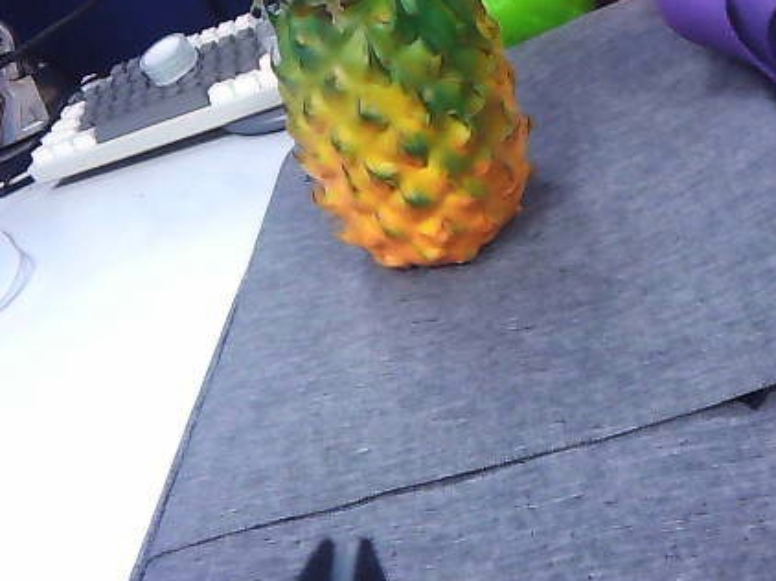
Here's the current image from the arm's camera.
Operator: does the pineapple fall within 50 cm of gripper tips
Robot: Yes.
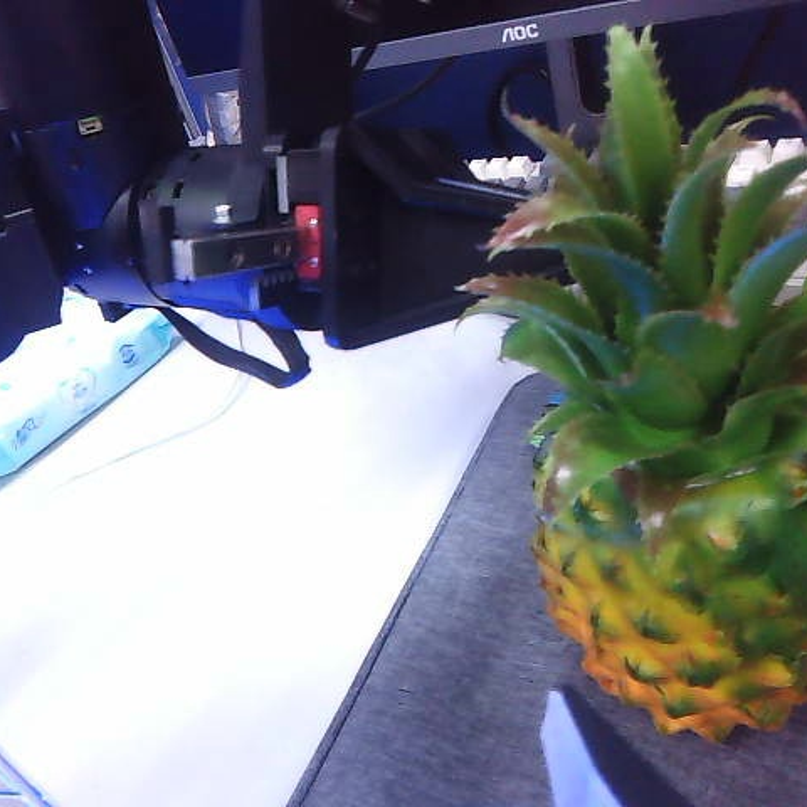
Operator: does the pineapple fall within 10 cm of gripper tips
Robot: No.
